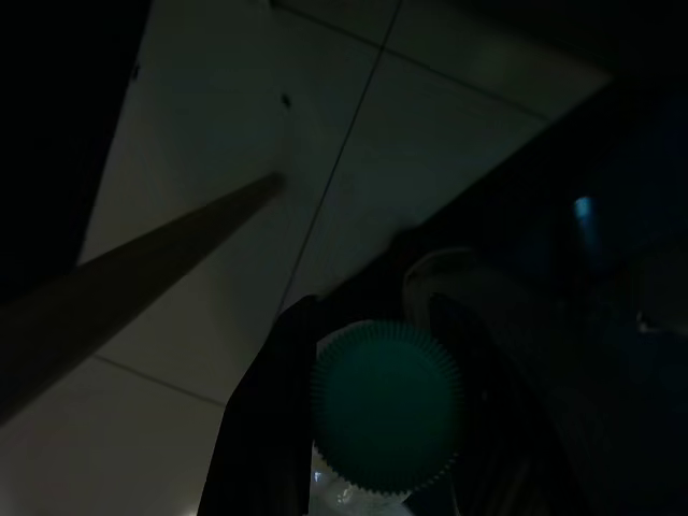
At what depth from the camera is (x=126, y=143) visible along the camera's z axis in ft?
2.113

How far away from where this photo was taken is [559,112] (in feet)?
1.986

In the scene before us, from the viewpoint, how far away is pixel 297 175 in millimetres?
635

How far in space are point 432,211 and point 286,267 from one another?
0.233 m

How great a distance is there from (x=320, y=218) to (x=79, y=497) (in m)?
0.714

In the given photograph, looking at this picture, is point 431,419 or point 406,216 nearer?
point 431,419

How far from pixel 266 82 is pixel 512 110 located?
1.150 ft

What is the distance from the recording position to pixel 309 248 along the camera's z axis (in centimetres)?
65.2

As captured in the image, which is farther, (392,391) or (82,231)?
(82,231)

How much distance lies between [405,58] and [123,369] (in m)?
0.683

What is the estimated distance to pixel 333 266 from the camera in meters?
0.655

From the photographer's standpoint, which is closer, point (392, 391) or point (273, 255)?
point (392, 391)

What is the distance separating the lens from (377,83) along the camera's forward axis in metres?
0.614

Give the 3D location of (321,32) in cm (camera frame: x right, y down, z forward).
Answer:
(-3.6, -31.6, 60.8)

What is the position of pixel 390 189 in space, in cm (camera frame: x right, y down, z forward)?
(6.3, -9.8, 63.1)

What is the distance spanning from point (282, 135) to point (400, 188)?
0.187 m

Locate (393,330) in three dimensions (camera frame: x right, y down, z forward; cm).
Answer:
(0.9, 1.4, 8.4)

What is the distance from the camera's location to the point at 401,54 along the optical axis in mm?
607

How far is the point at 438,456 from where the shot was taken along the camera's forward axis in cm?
7.7

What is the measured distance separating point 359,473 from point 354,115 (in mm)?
595

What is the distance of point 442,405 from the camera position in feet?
0.256
